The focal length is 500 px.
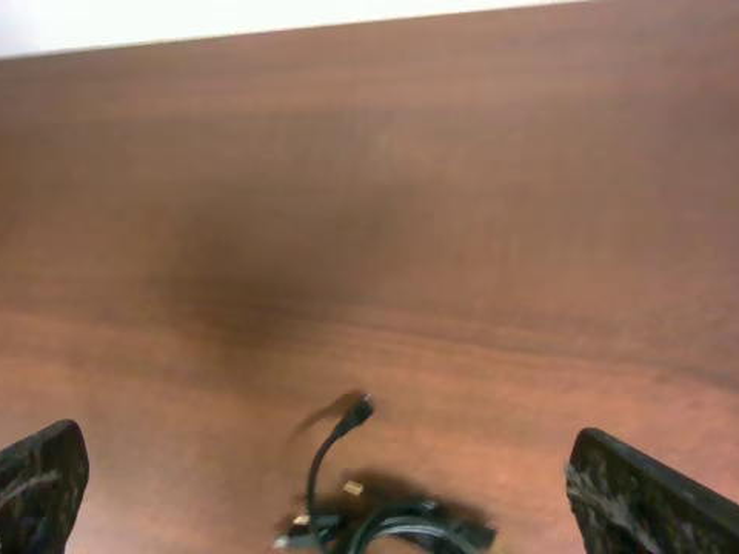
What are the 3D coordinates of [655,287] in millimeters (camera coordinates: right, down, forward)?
(216, 8, 395)

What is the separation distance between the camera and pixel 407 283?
43.6cm

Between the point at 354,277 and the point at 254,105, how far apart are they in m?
0.276

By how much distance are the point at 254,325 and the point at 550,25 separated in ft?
1.456

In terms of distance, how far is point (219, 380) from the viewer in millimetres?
428

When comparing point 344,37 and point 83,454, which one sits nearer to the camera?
point 83,454

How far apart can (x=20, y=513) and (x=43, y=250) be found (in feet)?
1.899

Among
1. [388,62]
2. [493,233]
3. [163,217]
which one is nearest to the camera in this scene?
[493,233]

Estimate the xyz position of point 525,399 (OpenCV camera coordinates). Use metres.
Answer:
(0.113, 0.090, 0.375)

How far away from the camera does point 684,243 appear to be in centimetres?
40.7

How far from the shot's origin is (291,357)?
42.5 centimetres

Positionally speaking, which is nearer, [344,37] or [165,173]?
[165,173]

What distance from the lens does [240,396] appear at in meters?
0.418

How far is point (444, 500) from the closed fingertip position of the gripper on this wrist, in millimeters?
291

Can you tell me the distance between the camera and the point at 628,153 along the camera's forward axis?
17.91 inches

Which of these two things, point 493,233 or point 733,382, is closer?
point 733,382

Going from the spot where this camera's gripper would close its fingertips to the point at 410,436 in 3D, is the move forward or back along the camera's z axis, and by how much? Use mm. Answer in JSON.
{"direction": "forward", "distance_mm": 282}

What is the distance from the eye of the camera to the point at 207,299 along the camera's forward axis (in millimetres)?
471

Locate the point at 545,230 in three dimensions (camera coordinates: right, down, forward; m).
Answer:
(0.148, -0.040, 0.436)

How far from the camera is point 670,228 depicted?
415 millimetres

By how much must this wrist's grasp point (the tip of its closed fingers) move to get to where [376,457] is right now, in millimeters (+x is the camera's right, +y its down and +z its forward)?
(12, 100, 279)

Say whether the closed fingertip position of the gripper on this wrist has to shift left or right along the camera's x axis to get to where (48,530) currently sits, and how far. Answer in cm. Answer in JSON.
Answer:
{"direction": "left", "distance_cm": 4.7}

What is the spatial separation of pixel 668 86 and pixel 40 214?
69.1 cm

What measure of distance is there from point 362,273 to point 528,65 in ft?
0.935

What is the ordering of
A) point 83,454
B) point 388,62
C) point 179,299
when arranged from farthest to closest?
point 388,62 > point 179,299 > point 83,454

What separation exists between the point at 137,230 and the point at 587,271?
1.470 feet

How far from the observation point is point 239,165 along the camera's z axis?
0.547m
